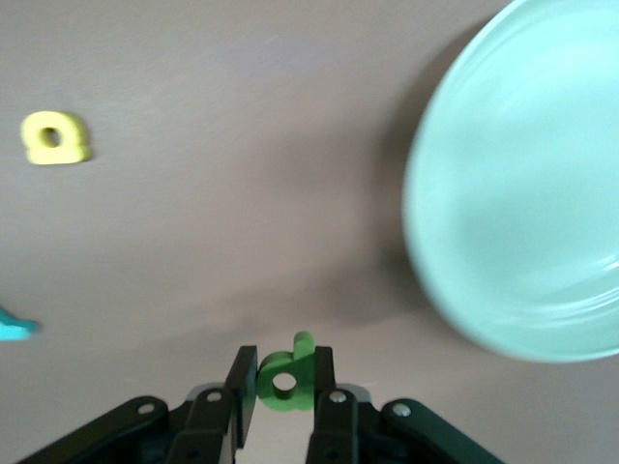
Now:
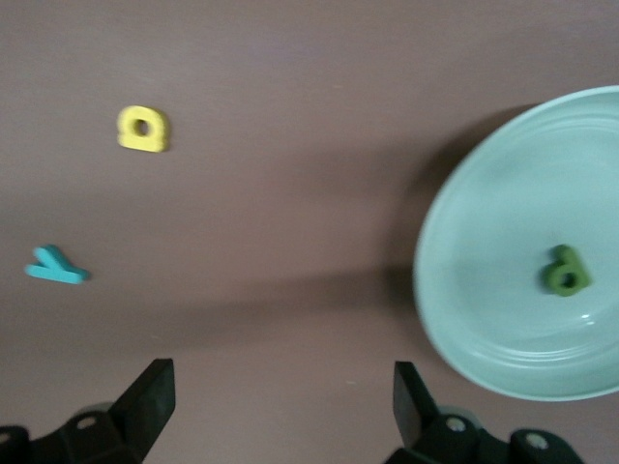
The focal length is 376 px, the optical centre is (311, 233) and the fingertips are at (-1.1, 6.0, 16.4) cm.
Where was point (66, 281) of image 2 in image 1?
[12, 338]
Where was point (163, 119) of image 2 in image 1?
[76, 121]
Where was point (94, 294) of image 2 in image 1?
[53, 346]
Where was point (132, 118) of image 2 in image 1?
[38, 127]
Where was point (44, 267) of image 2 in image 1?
out of view
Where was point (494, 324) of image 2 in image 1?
[519, 281]
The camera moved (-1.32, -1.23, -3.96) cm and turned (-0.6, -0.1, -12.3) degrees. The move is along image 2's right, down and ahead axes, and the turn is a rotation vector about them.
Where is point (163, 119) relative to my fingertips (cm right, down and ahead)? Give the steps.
Match in image 1: (76, 121)
Lens distortion: small
Without the rotation = (76, 121) rotated by (0.6, 0.1, 12.3) degrees = (106, 69)
Parallax in x = 106 - 163 = -57 px
Pixels from centre = 106 - 311 = -205 px
Depth = (focal length * move right - pixels from centre * move ahead) / parallax = (376 * (-1.32) - (-205) * (-3.96)) / (-57) = (-496.32 - 811.8) / (-57) = -1308.12 / (-57) = 22.9 cm
Right of the camera = (x - centre x) * depth / focal length = (163 - 311) * 22.9 / 376 = -9.0 cm
Down from the camera = (y - centre y) * depth / focal length = (119 - 233) * 22.9 / 376 = -6.9 cm
From the fingertips = (right, down, depth) - fingertips = (-9.0, -6.9, 22.9) - (-1.1, 6.0, 16.4) = (-7.9, -12.9, 6.5) cm
Would closing now pinch that exact spot? no
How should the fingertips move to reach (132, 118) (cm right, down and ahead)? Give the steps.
Match in image 1: (38, 127)
Lens distortion: small
Without the rotation = (38, 127) rotated by (0.6, 0.1, 12.3) degrees = (67, 67)
Parallax in x = 67 - 132 = -65 px
Pixels from centre = 67 - 311 = -244 px
Depth = (focal length * move right - pixels from centre * move ahead) / parallax = (376 * (-1.32) - (-244) * (-3.96)) / (-65) = (-496.32 - 966.24) / (-65) = -1462.56 / (-65) = 22.5 cm
Right of the camera = (x - centre x) * depth / focal length = (132 - 311) * 22.5 / 376 = -10.7 cm
Down from the camera = (y - centre y) * depth / focal length = (118 - 233) * 22.5 / 376 = -6.9 cm
From the fingertips = (right, down, depth) - fingertips = (-10.7, -6.9, 22.5) - (-1.1, 6.0, 16.4) = (-9.6, -12.9, 6.1) cm
Would closing now pinch that exact spot? no
